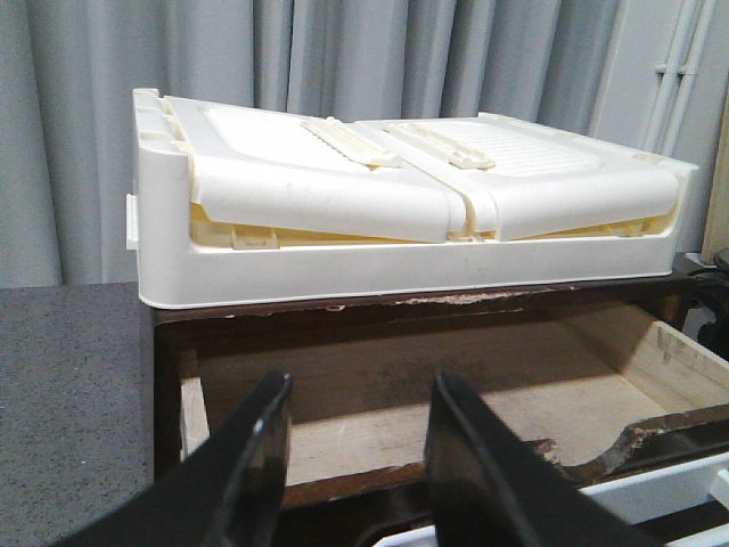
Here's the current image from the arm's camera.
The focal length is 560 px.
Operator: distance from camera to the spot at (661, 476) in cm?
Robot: roughly 24.5 cm
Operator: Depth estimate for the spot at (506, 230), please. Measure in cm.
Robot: roughly 31.3 cm
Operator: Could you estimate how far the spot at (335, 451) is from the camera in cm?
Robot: roughly 30.1 cm
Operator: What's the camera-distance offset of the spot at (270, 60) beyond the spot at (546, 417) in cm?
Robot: roughly 38.9 cm
